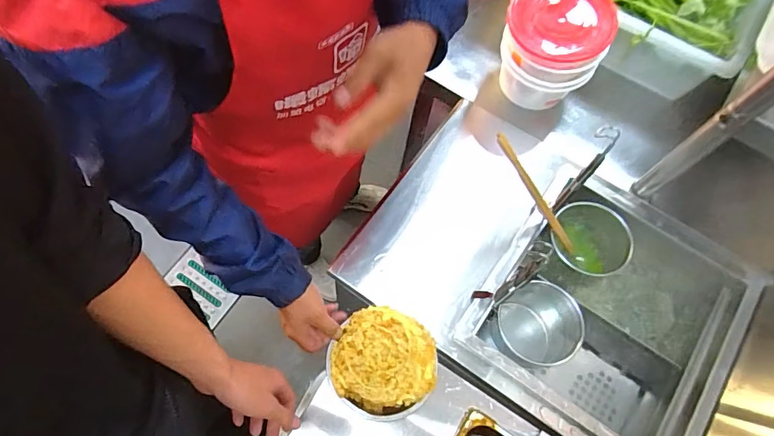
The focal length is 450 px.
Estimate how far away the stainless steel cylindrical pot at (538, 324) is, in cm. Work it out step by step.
Opposite edges: (491, 324), (584, 324)
Actual size ≈ 16.2 cm
Size in the image = 584 - 491 = 93 px
Depth = focal length * actual size / size in the image = 450 * 16.2 / 93 = 78.4 cm
